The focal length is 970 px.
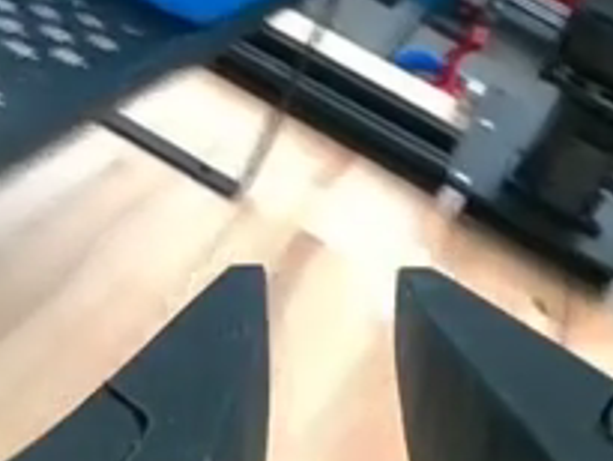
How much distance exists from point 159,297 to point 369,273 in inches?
4.91

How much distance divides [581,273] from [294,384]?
24.6 centimetres

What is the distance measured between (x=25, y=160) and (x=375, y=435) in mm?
226

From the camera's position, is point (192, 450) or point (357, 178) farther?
point (357, 178)

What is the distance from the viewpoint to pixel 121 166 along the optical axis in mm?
456

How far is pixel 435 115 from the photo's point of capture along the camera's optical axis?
2.079 ft

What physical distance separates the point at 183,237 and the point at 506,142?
0.279 metres

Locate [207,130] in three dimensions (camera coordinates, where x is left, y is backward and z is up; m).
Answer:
(0.055, -0.524, 0.055)

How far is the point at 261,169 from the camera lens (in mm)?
515

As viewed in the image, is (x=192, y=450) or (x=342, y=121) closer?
(x=192, y=450)

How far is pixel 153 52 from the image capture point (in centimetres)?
22.9

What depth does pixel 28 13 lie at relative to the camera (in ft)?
0.721

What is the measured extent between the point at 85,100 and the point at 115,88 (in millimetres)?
15

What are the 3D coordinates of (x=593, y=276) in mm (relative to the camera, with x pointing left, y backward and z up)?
(-161, -562, -25)

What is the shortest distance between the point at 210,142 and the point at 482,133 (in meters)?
0.200

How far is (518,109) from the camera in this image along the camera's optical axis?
0.684 m

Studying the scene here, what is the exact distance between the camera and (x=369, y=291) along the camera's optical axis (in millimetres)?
462

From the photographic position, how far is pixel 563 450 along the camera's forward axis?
0.067 m

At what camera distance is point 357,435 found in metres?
0.371

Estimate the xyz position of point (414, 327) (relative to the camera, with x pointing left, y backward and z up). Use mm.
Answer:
(-10, -95, -9)
